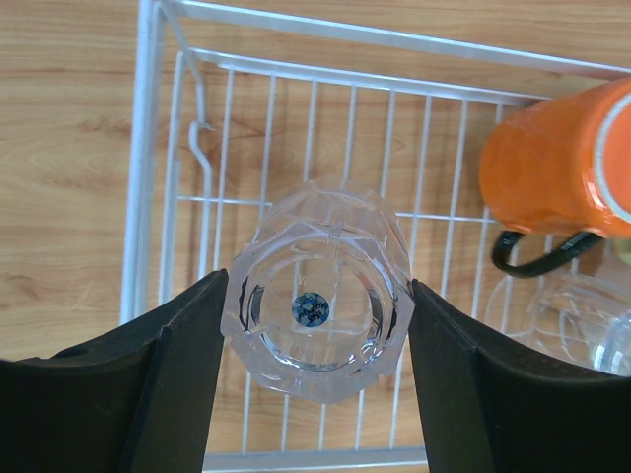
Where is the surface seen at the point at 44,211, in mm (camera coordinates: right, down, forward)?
(-193, -20, 266)

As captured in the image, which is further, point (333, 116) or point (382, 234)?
point (333, 116)

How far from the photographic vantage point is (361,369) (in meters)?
0.124

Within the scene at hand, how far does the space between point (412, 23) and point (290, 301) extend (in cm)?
26.4

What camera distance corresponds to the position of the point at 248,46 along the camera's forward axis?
0.912 feet

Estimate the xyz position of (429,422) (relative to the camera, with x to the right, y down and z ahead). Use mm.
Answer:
(31, 52, 108)

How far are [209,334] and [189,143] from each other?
0.191 m

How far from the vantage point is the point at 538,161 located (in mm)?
215

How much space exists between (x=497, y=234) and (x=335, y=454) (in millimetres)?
216

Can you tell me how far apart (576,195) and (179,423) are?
0.205 meters

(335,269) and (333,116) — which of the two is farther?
(333,116)

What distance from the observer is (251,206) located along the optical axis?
0.948 feet

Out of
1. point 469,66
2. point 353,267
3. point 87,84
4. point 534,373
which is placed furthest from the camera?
point 469,66

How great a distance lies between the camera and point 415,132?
304mm

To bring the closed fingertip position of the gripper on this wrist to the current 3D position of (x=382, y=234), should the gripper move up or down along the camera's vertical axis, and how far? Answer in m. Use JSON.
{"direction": "up", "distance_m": 0.021}

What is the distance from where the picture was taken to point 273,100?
0.284 m

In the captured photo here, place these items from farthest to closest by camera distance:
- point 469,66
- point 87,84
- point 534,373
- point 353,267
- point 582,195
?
point 469,66 > point 87,84 > point 582,195 > point 353,267 > point 534,373

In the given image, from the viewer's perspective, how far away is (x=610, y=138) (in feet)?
0.605

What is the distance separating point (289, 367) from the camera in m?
0.124

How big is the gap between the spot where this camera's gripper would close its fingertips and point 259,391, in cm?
18.9

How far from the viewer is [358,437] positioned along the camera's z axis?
0.315 m

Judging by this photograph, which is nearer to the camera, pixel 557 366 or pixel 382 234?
pixel 557 366

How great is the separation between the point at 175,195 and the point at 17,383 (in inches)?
9.66

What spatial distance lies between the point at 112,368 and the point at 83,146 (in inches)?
10.16

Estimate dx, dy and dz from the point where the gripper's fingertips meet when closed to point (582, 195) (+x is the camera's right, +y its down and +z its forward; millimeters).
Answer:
(132, -41, 42)

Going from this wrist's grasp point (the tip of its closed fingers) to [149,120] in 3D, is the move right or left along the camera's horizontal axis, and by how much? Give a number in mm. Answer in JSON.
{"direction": "left", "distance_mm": 66}

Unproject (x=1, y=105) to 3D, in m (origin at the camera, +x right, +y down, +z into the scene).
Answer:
(-0.215, -0.090, 0.256)
